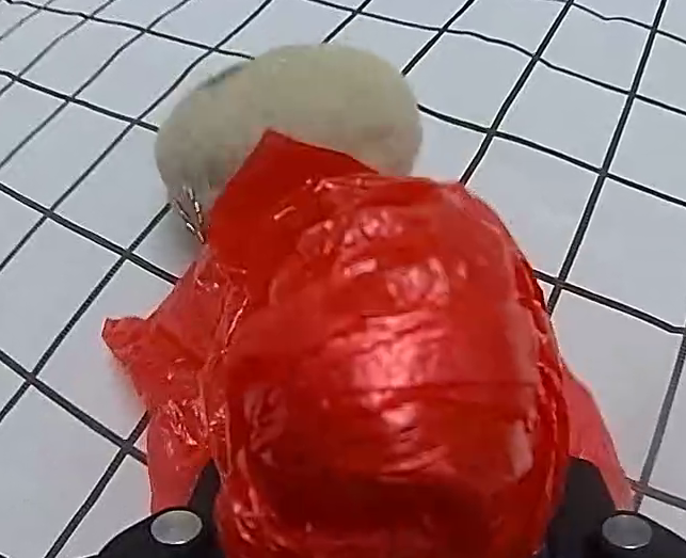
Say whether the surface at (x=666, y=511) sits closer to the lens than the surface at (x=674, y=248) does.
yes
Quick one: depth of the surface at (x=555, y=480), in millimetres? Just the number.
84
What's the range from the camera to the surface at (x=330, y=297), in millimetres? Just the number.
85
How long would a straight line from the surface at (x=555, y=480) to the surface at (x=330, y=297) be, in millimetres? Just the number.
40
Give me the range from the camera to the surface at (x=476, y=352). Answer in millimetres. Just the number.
81
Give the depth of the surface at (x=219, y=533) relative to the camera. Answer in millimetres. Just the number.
81
